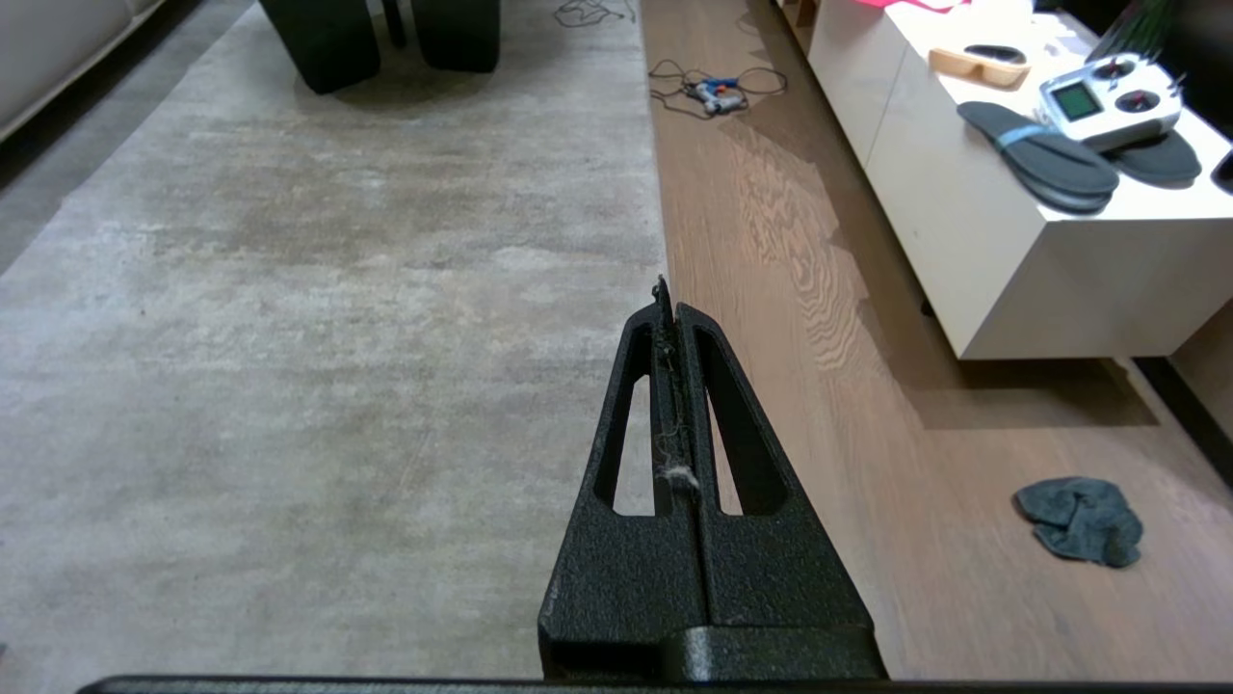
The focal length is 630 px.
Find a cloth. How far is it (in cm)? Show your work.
Pixel: (1089, 528)
Edges: (1070, 557), (1086, 478)
Size in the image = √((1086 - 1070)² + (557 - 478)²) = 81 px
Physical size ≈ 12.1 cm
Depth = focal length × physical size / size in the image = 630 × 12.1 / 81 = 94.1 cm
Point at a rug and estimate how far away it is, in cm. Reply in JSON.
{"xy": [323, 295], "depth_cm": 127.0}
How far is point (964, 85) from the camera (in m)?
1.072
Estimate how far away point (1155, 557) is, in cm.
93.5
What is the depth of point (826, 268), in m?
1.359
